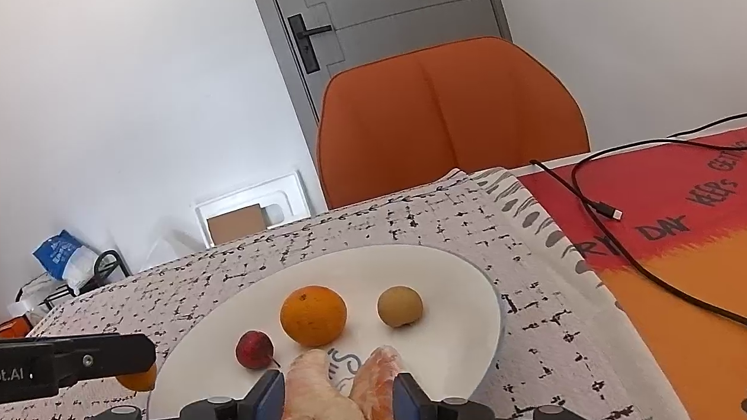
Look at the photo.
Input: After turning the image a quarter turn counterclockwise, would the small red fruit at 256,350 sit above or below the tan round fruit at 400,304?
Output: below
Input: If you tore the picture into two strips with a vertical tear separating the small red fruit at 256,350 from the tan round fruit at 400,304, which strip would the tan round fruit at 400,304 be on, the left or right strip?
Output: right
